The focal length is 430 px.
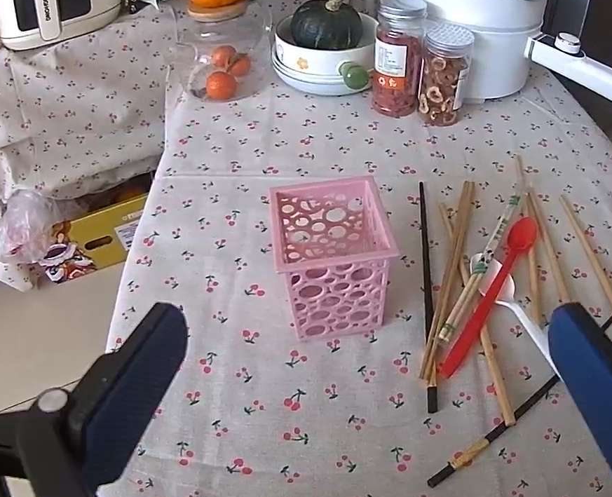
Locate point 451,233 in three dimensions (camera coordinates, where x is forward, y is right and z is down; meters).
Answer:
(0.391, 0.136, -0.012)

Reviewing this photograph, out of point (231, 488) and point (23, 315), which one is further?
point (23, 315)

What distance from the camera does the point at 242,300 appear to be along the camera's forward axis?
14.25 inches

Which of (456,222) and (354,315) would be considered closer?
(354,315)

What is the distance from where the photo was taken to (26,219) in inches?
22.47

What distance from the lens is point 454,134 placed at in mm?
492

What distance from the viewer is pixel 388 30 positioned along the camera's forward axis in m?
0.436

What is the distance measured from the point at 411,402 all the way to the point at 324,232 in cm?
14.6

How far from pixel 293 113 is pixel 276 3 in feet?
0.927

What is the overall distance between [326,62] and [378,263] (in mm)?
328

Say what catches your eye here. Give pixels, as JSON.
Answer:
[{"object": "pink basket", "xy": [332, 259]}]

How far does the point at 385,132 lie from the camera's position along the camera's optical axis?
49.7cm

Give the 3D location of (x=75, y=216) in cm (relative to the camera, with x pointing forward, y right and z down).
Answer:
(68.4, -40.9, -4.1)

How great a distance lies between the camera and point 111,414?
7.9 cm

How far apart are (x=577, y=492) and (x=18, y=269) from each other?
2.823 ft

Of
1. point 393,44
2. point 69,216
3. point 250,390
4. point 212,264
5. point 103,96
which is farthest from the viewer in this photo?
point 69,216

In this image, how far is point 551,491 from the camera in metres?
0.229

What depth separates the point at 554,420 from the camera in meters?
0.265
